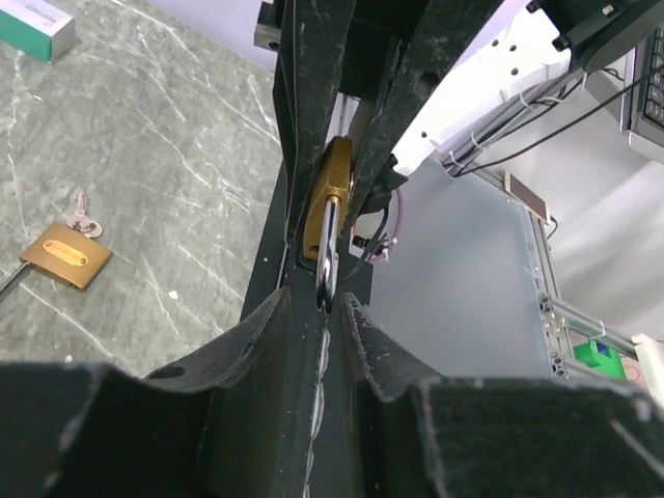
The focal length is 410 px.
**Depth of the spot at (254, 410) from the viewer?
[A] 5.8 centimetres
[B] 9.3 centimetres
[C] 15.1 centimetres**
[B]

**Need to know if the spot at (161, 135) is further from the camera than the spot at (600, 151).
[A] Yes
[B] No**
[B]

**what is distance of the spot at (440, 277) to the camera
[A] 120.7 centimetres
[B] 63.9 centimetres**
[B]

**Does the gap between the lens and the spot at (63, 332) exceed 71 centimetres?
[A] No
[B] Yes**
[A]

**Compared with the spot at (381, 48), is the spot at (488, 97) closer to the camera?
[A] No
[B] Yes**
[A]

